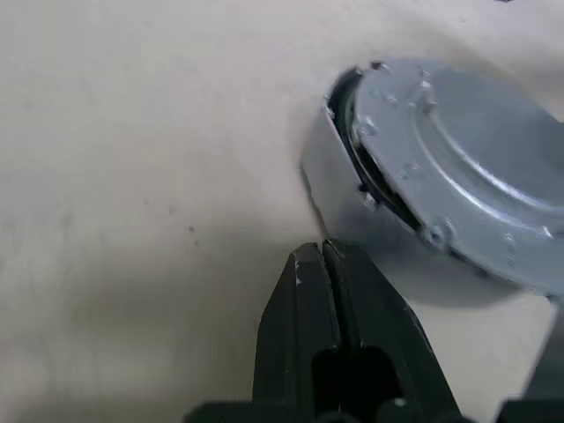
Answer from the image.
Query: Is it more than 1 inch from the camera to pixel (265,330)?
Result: Yes
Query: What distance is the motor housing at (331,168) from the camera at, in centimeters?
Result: 9.9
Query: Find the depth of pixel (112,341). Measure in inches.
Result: 3.1
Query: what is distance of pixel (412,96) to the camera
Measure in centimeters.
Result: 10.4
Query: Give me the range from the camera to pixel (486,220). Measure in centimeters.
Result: 8.5
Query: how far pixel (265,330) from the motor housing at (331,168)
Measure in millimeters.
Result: 49
